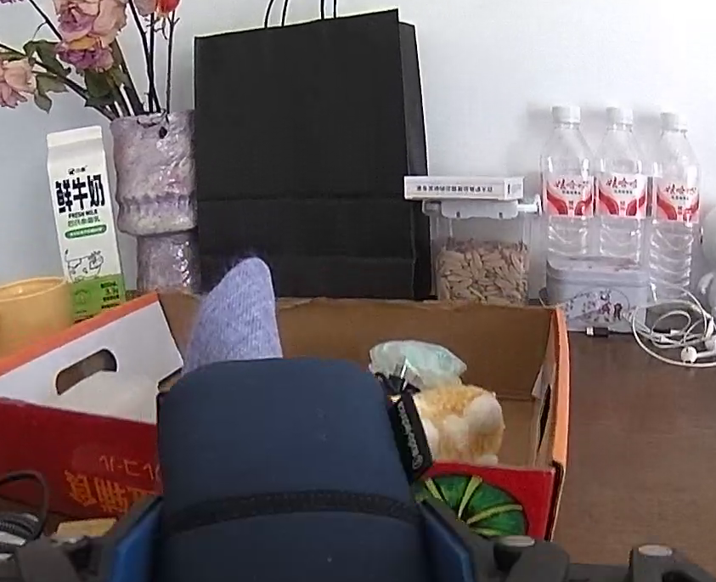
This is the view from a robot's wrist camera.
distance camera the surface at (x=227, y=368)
About 154 mm.

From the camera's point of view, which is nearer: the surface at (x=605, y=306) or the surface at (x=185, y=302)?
The surface at (x=185, y=302).

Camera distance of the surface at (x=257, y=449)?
About 127 mm.

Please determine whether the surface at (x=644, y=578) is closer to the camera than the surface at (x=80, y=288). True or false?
True.

